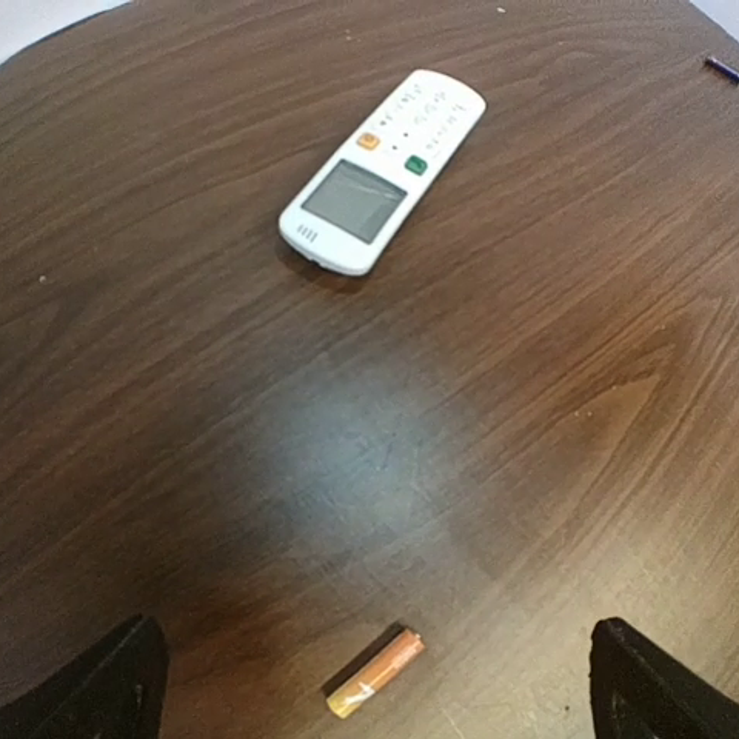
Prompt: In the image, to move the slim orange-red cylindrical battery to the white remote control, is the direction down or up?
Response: up

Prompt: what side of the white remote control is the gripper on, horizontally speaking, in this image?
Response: right

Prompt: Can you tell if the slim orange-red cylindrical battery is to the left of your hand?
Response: No.

